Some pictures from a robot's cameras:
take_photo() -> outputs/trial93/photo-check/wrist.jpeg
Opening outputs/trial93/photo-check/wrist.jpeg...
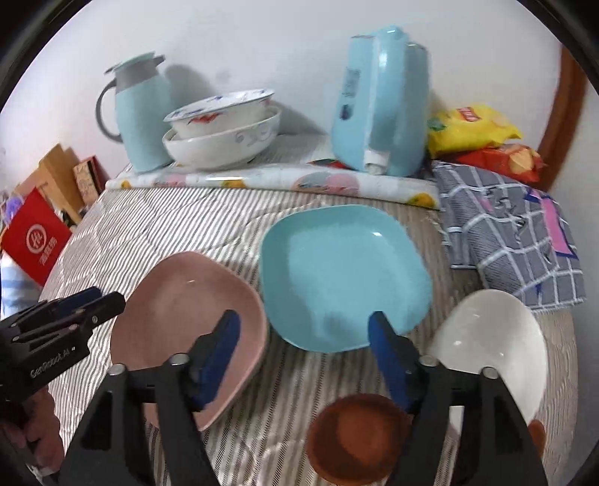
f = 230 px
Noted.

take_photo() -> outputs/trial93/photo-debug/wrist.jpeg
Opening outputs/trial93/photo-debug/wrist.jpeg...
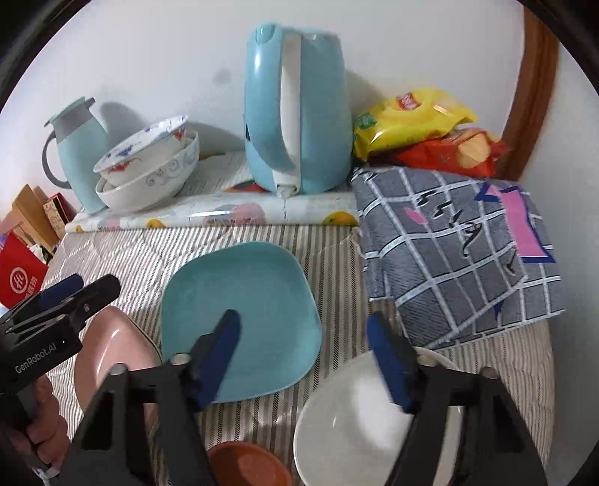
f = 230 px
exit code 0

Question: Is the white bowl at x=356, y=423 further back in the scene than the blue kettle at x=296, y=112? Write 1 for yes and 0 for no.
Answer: 0

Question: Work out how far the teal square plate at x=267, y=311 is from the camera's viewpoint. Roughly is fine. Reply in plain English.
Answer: The camera sees the teal square plate at x=267, y=311 at a depth of 208mm.

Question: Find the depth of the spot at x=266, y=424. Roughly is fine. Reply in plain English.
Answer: The z-distance from the camera to the spot at x=266, y=424 is 153mm.

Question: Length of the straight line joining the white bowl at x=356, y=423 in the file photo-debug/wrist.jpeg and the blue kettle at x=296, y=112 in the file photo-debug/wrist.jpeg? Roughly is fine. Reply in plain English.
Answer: The segment joining the white bowl at x=356, y=423 in the file photo-debug/wrist.jpeg and the blue kettle at x=296, y=112 in the file photo-debug/wrist.jpeg has a length of 281mm.

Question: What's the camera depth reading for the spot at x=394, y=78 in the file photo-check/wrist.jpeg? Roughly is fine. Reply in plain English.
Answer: The spot at x=394, y=78 in the file photo-check/wrist.jpeg has a depth from the camera of 157mm.

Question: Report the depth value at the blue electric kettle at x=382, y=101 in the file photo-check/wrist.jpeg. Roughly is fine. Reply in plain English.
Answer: The blue electric kettle at x=382, y=101 in the file photo-check/wrist.jpeg appears at a camera distance of 174mm.

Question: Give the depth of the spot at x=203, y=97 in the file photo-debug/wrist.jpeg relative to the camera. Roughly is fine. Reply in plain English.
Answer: The spot at x=203, y=97 in the file photo-debug/wrist.jpeg lies at roughly 303mm from the camera.

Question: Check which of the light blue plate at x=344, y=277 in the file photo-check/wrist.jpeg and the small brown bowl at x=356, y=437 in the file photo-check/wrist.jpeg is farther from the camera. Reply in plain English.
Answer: Of the light blue plate at x=344, y=277 in the file photo-check/wrist.jpeg and the small brown bowl at x=356, y=437 in the file photo-check/wrist.jpeg, the one sitting further away is the light blue plate.

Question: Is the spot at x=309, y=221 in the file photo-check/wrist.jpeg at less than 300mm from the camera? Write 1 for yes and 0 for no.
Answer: 1

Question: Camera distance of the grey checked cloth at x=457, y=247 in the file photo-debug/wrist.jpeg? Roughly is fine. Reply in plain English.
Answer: By my estimate, the grey checked cloth at x=457, y=247 in the file photo-debug/wrist.jpeg is 191mm from the camera.

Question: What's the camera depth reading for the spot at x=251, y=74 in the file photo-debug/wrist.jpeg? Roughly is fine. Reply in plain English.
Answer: Looking through the camera, the spot at x=251, y=74 in the file photo-debug/wrist.jpeg is about 140mm away.

